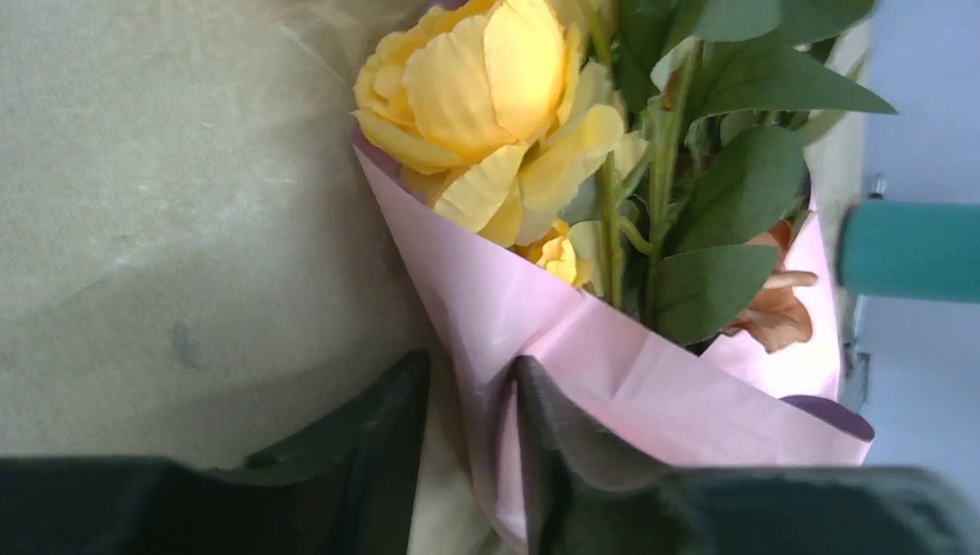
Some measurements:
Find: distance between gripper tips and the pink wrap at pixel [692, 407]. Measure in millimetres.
around 64 mm

